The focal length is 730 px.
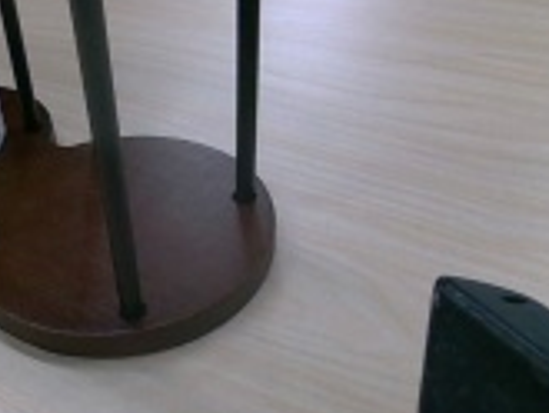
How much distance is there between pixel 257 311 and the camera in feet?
0.739

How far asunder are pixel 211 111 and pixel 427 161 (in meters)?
0.094

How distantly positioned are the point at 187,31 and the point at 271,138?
0.378 ft

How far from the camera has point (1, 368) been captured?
0.204 meters

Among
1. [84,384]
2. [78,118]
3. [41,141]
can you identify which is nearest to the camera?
[84,384]

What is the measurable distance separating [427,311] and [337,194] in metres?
0.063

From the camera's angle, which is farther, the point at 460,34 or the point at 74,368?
the point at 460,34

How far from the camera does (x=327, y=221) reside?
0.859ft

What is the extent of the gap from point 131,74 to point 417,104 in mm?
133

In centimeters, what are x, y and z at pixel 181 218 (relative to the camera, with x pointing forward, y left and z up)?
(24.4, 3.2, -0.4)

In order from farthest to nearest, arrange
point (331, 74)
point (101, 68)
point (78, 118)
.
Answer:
point (331, 74)
point (78, 118)
point (101, 68)

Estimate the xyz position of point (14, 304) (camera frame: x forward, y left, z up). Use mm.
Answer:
(210, 79, -30)

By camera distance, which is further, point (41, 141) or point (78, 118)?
point (78, 118)

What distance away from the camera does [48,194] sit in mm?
255

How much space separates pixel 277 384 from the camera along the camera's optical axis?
202 millimetres

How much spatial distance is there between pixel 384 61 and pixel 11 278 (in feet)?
0.685

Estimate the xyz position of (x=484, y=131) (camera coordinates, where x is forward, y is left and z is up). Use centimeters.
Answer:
(30.6, -7.9, 2.8)

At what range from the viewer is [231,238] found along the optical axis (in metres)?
0.236

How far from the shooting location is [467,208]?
0.268m

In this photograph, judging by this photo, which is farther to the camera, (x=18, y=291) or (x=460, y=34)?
(x=460, y=34)

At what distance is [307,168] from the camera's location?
0.288m

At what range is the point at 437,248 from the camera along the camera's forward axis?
9.85 inches

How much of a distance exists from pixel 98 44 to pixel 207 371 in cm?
9.9
